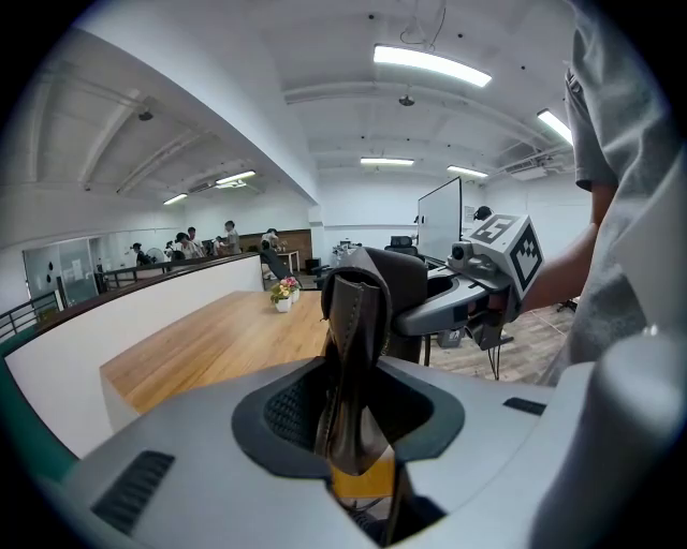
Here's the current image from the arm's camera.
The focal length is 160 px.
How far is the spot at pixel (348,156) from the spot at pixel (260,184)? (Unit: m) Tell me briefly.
About 3.02 m.
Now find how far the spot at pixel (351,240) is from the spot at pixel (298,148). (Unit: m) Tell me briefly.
The distance is about 2.90 m.
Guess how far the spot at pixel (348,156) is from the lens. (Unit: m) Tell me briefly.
Estimated at 3.74 m.
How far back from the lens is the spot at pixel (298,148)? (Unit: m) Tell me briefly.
It's roughly 2.68 m from the lens.
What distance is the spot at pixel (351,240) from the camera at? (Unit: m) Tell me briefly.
Depth: 4.92 m.
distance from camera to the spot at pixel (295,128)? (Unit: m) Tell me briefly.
Somewhere near 2.39 m.
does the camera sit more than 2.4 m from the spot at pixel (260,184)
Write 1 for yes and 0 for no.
1
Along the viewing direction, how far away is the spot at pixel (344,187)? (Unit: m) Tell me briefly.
4.55 m or so.
